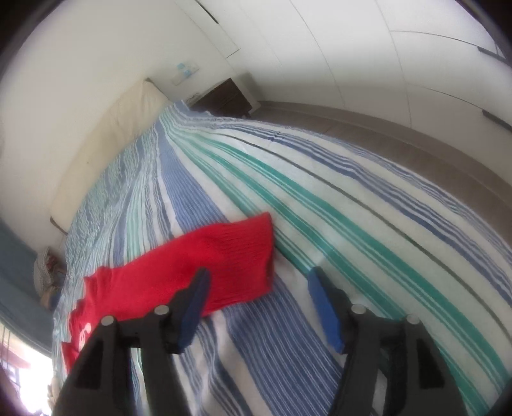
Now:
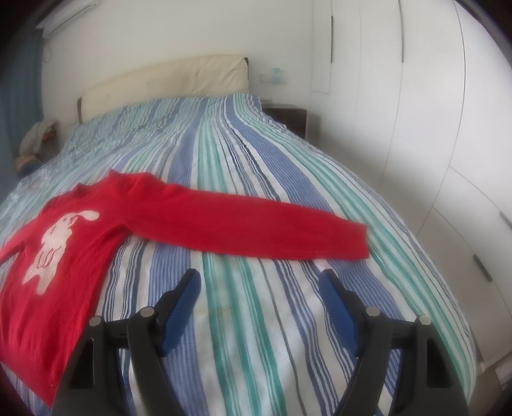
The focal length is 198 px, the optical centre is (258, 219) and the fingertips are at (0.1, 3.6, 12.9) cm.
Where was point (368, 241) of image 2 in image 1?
[280, 238]
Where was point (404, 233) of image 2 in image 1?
[345, 175]
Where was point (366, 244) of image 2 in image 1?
[276, 246]
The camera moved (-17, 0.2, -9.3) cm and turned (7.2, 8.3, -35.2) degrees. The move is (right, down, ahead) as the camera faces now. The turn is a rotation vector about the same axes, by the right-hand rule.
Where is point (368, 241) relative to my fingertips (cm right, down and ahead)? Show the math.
Match in image 1: (280, 238)
Lens distortion: too large to triangulate
Estimated depth ≈ 23.6 cm
Right of the camera ≈ 14.8 cm
Down from the camera ≈ 2.8 cm
From the fingertips = (right, down, depth) − fingertips = (14.8, 2.8, 23.6) − (0.1, 3.6, 12.9) = (14.7, -0.8, 10.7) cm
Between the fingers? no
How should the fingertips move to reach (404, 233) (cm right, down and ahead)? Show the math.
Match in image 1: (345, 175)
Lens distortion: too large to triangulate
Estimated depth ≈ 23.9 cm
Right of the camera ≈ 21.9 cm
Down from the camera ≈ 2.0 cm
From the fingertips = (right, down, depth) − fingertips = (21.9, 2.0, 23.9) − (0.1, 3.6, 12.9) = (21.8, -1.6, 11.0) cm
Between the fingers? no
